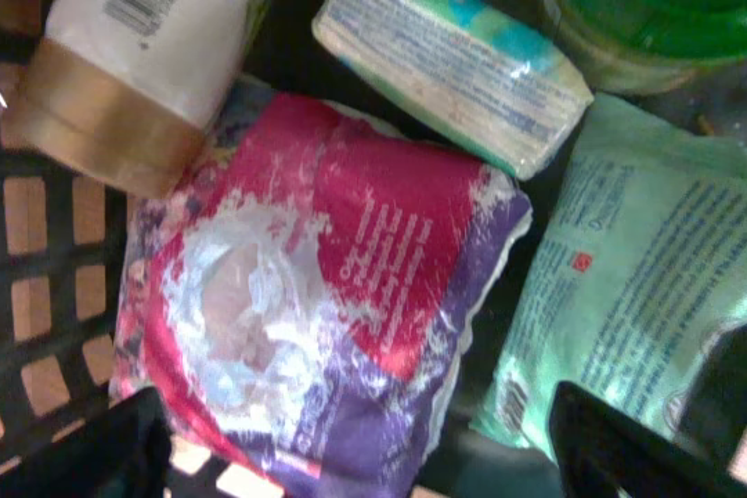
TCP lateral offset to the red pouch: Left by 1.2 cm
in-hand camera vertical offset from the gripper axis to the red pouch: Up by 0.3 cm
